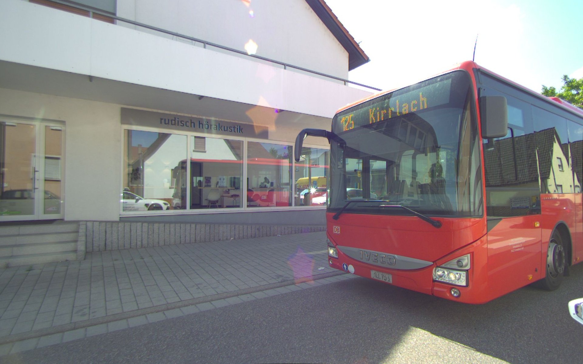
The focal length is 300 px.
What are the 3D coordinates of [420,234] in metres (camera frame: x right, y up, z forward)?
(1.50, -0.57, 3.52)

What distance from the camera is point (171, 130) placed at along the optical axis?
343 inches

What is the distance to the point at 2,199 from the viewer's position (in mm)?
8100

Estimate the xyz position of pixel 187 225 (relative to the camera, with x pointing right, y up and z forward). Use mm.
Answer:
(-2791, -1050, 7881)

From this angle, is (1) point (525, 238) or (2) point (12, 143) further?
(2) point (12, 143)

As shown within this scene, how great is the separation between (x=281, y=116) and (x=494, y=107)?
6407 mm

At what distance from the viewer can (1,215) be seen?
6.89 meters

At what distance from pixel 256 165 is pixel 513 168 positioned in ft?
40.5

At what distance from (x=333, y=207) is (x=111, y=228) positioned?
5298 millimetres

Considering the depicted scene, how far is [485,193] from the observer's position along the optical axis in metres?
3.37

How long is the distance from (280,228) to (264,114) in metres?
3.43

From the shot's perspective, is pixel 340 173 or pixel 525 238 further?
pixel 340 173

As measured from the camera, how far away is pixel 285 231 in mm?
9525

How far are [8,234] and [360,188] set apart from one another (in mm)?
7159

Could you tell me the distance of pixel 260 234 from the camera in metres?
9.11

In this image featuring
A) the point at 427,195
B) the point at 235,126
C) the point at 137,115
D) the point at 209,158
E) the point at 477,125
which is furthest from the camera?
the point at 209,158

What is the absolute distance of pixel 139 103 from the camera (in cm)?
786

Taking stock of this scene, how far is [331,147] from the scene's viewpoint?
5.19 metres

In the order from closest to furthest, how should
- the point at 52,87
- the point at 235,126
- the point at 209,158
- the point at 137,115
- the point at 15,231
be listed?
the point at 15,231 < the point at 52,87 < the point at 137,115 < the point at 235,126 < the point at 209,158

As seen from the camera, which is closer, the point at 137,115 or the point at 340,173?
the point at 340,173

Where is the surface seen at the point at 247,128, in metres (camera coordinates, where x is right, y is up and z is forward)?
(-1.54, 1.76, 9.85)

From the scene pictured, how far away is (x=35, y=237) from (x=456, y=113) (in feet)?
25.5

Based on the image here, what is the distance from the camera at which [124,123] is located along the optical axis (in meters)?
7.94
